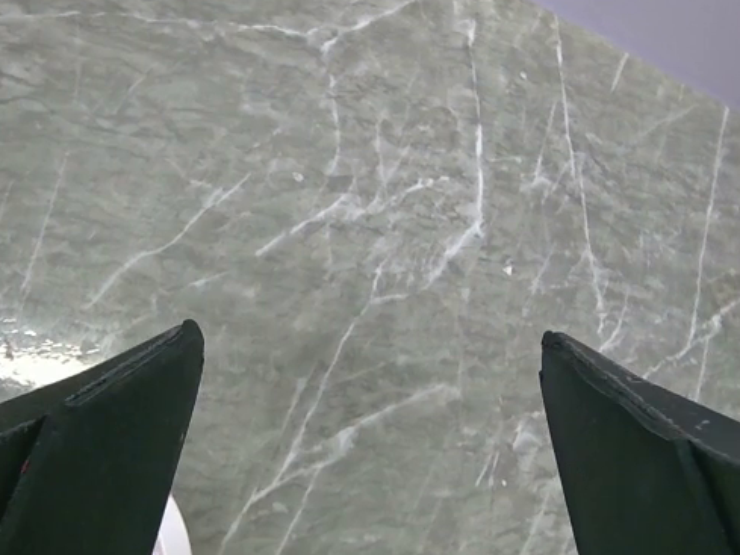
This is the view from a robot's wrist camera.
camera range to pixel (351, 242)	41.6 cm.
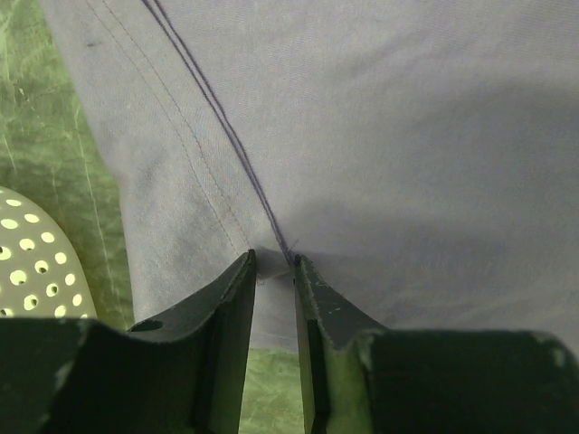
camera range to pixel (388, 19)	11.8 cm.
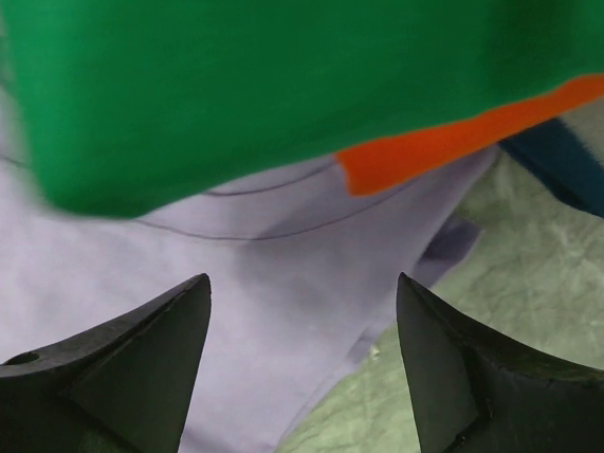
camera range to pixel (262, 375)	19.5 cm.
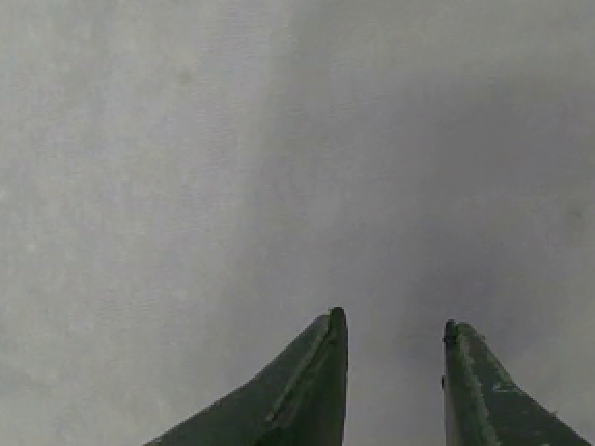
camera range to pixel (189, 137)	19.4 cm.
